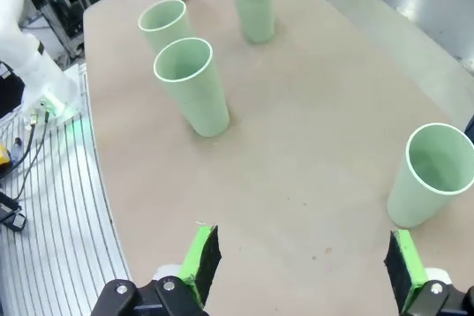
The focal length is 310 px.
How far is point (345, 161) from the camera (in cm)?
49.6
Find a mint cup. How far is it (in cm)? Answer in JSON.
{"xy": [171, 29], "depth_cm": 47.8}
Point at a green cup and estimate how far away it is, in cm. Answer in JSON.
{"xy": [203, 109], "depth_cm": 47.1}
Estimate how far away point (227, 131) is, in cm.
54.6
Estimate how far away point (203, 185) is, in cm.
49.5
